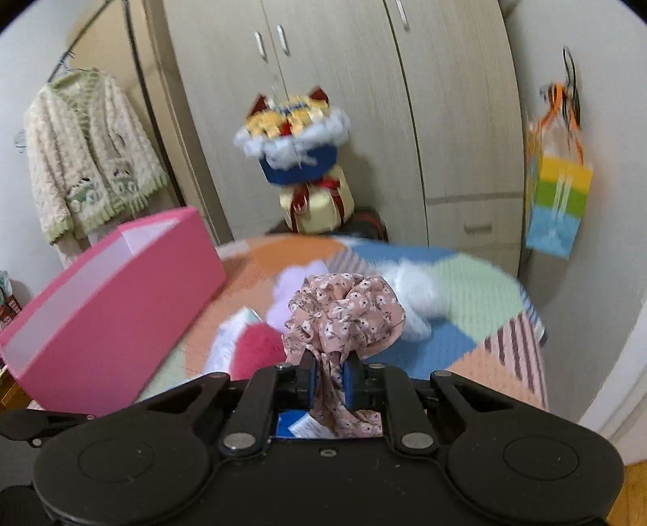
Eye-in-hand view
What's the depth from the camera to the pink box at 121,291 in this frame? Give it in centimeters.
About 24.0 cm from the camera.
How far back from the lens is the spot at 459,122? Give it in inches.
Looks like 28.6 in.
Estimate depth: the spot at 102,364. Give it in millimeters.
Approximately 212 mm.
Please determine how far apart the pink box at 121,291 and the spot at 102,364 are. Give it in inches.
Roughly 2.8 in in a straight line.
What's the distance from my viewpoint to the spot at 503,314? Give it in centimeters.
It's about 24.5 cm away.
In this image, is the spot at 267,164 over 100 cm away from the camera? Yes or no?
No.
